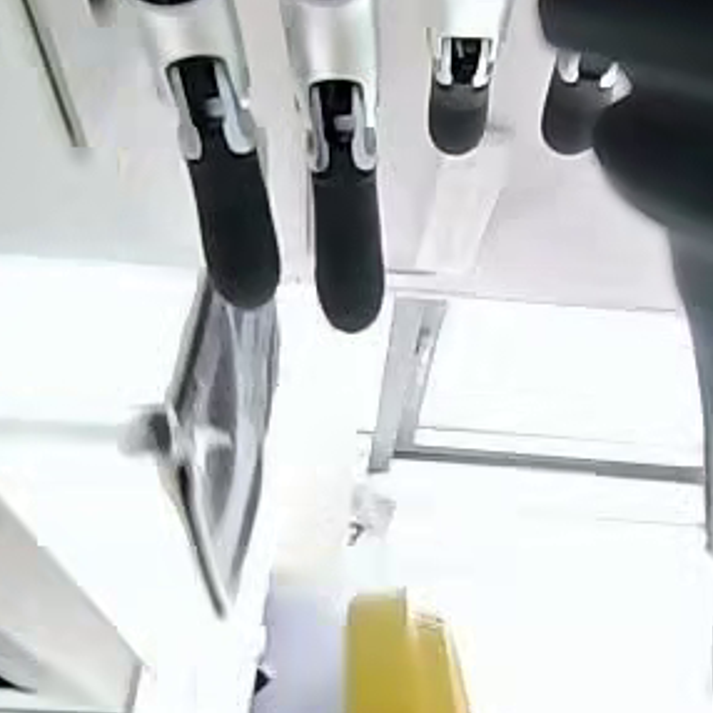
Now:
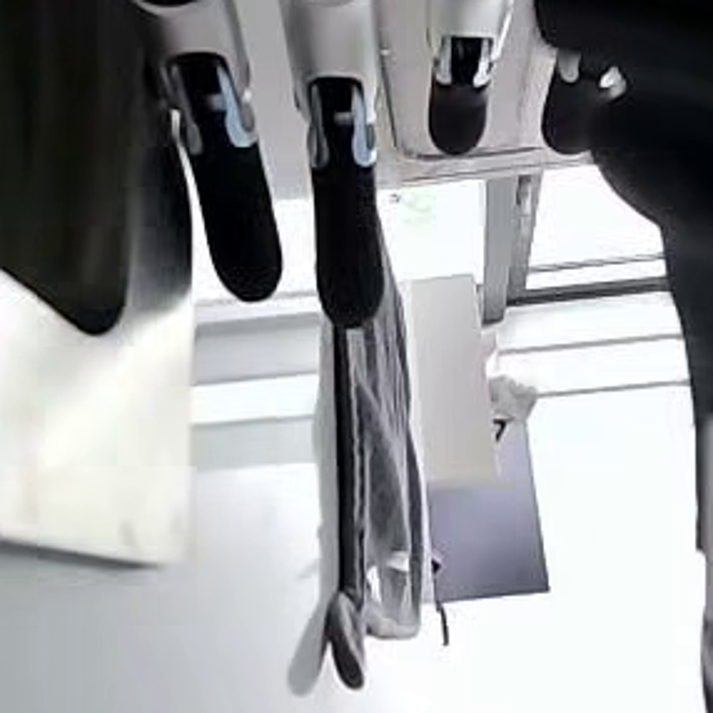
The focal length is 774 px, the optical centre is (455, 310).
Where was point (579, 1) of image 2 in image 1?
on the gripper
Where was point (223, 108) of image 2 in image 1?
on the gripper
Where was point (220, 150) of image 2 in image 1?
on the gripper
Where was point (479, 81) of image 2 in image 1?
on the gripper
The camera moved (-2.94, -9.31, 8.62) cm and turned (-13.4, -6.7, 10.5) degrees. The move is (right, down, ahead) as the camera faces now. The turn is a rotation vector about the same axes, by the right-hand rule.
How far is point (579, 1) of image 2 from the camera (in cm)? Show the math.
Match in image 1: it moves with the camera, so can't triangulate
Depth ≈ 6.3 cm
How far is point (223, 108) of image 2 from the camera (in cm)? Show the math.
Match in image 1: it moves with the camera, so can't triangulate
Depth ≈ 13.1 cm
